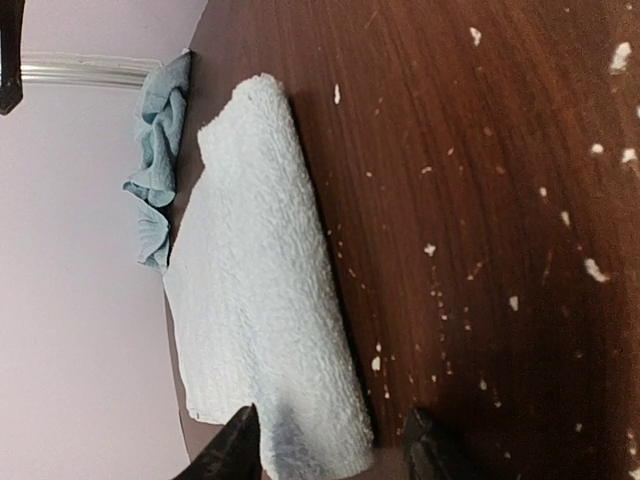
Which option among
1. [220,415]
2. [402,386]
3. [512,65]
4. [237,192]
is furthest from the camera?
[220,415]

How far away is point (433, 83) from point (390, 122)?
0.067 feet

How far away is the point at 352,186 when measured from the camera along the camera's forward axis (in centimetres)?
12.0

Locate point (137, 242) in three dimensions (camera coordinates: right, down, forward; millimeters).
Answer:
(-335, -13, 524)

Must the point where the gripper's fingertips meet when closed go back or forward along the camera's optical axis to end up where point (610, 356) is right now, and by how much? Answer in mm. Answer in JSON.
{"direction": "back", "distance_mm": 43}

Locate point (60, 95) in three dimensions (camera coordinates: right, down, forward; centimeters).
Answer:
(-52.8, -30.4, 46.8)

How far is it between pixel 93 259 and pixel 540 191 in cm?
60.3

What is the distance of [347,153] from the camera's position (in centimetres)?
12.2

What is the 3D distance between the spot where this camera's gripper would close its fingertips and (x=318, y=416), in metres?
0.01

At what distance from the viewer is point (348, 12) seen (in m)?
0.12

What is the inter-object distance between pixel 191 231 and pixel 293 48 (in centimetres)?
16.5

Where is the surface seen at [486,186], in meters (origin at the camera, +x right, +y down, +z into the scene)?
(0.039, -0.016, 0.077)

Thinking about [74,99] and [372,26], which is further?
[74,99]

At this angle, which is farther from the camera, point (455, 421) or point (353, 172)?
point (353, 172)

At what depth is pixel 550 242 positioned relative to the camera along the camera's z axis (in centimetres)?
6.3

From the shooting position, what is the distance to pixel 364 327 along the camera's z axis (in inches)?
4.51

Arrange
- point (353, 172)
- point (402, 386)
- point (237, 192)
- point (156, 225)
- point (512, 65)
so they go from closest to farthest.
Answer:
point (512, 65), point (402, 386), point (353, 172), point (237, 192), point (156, 225)

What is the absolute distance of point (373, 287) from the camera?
0.364 feet

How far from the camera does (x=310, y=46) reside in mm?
144

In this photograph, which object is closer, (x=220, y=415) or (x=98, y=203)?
(x=220, y=415)

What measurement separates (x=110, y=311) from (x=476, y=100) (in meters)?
0.58

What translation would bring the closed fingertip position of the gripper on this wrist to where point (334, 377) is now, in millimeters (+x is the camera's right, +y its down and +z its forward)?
(1, -10, 14)

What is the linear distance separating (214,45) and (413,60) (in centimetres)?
30.7

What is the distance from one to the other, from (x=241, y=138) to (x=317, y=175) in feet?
0.13

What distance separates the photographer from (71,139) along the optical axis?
1.564 ft

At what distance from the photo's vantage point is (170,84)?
0.38 metres

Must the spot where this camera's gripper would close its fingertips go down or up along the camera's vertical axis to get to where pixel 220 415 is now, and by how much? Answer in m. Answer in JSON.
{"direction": "down", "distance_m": 0.070}
